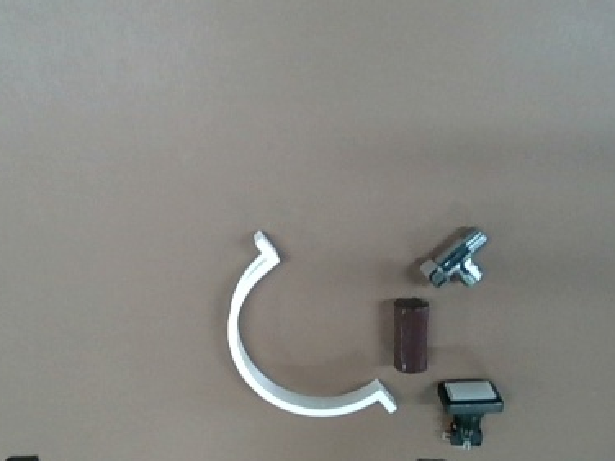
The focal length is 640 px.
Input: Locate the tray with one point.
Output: Tray not found.
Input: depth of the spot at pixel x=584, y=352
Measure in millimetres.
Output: 586
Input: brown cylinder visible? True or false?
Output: True.
